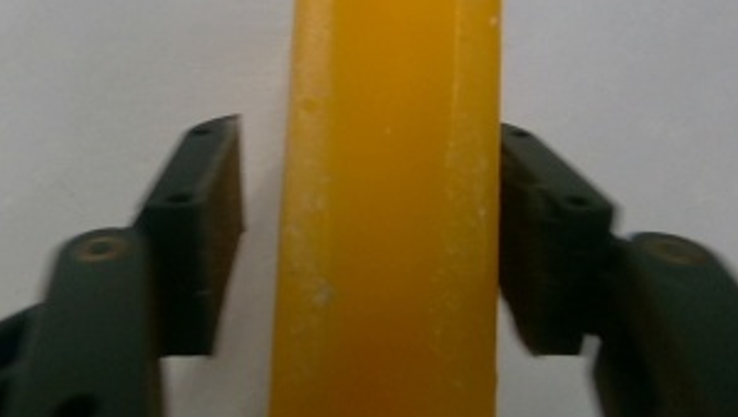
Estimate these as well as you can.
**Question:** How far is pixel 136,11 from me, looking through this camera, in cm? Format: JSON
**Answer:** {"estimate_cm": 13.2}

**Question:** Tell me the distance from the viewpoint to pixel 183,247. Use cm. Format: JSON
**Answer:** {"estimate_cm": 7.5}

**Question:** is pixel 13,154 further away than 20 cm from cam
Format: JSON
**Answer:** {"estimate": false}

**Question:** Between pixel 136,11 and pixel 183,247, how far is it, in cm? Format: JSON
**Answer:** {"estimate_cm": 8.7}

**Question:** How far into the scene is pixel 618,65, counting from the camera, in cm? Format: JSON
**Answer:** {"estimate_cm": 15.1}

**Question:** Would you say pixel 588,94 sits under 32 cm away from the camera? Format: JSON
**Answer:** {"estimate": true}

